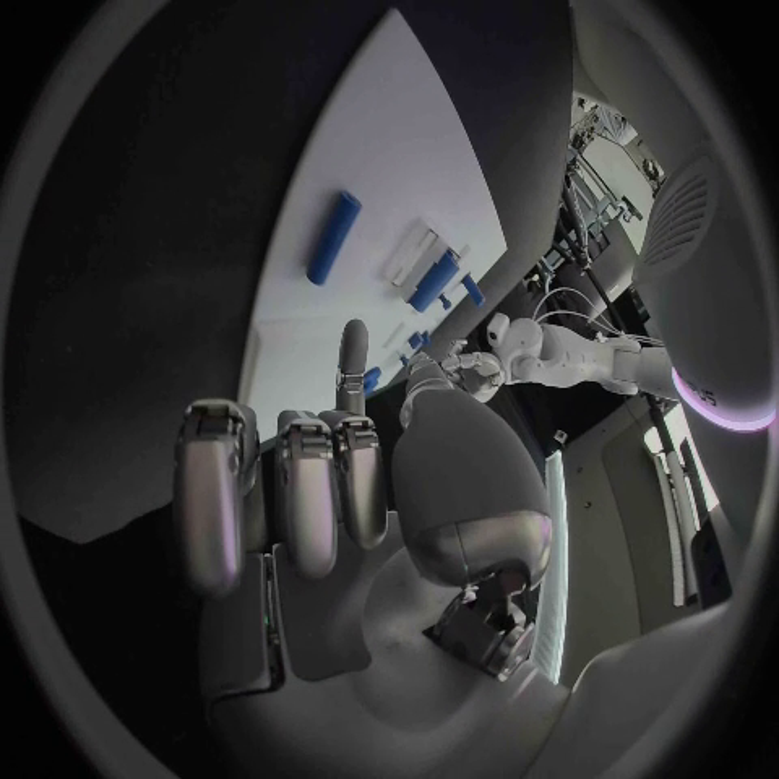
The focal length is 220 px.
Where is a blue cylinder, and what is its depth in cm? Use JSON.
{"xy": [348, 206], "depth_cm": 10.3}
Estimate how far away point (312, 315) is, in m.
0.177
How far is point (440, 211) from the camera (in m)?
0.169
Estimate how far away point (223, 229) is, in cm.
8.2
